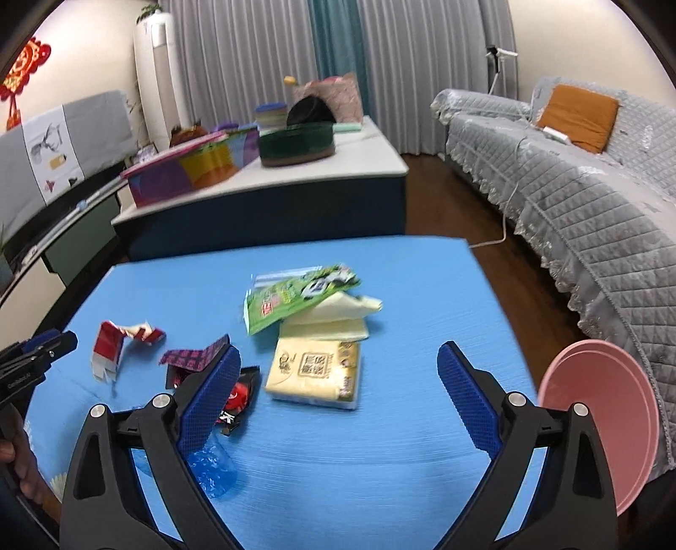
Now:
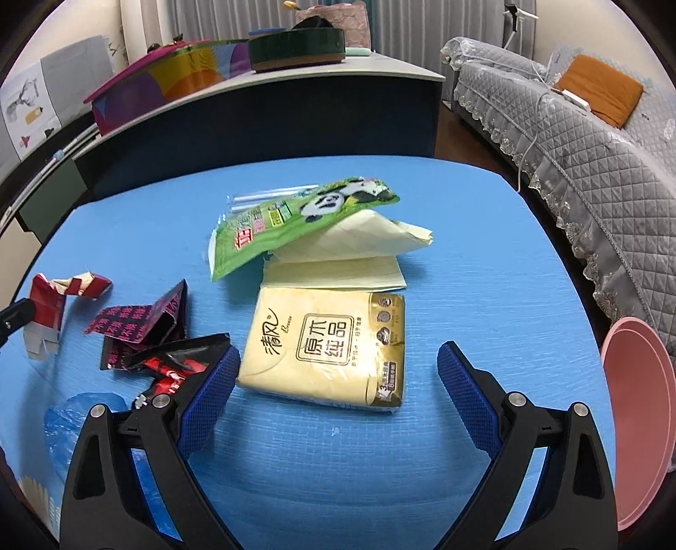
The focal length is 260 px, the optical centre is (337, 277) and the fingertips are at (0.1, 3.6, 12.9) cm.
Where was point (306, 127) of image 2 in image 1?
[305, 220]
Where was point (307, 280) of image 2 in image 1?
[306, 334]
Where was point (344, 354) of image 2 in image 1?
[323, 373]
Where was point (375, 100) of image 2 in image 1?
[356, 197]
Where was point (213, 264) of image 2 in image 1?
[248, 325]
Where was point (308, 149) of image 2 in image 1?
[307, 235]
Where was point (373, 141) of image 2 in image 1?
[357, 227]
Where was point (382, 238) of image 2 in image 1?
[348, 309]
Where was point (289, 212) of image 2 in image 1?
[294, 292]
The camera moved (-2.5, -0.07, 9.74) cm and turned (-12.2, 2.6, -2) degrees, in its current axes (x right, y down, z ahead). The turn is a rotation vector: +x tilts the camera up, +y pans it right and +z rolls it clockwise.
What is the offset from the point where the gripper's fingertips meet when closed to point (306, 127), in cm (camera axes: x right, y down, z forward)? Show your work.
Same point in image 1: (305, 220)
Lens distortion: too large to triangulate
Depth by eye ≈ 24.8 cm
Right of the camera ≈ -3.5 cm
Down from the camera ≈ -16.3 cm
From the fingertips = (right, down, depth) - fingertips = (-3.5, -16.3, 24.8) - (0.1, 3.6, 12.9) = (-3.6, -19.9, 11.9) cm
Between the fingers? no
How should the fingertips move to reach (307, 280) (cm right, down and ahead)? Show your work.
Same point in image 1: (306, 334)
Lens distortion: too large to triangulate
Depth by eye ≈ 15.2 cm
Right of the camera = (x - centre x) * depth / focal length = (307 - 337) * 15.2 / 260 = -1.8 cm
Down from the camera = (y - centre y) * depth / focal length = (280 - 277) * 15.2 / 260 = 0.2 cm
From the fingertips = (right, down, depth) - fingertips = (-1.8, 0.2, 15.2) - (0.1, 3.6, 12.9) = (-1.9, -3.4, 2.3) cm
Between the fingers? no
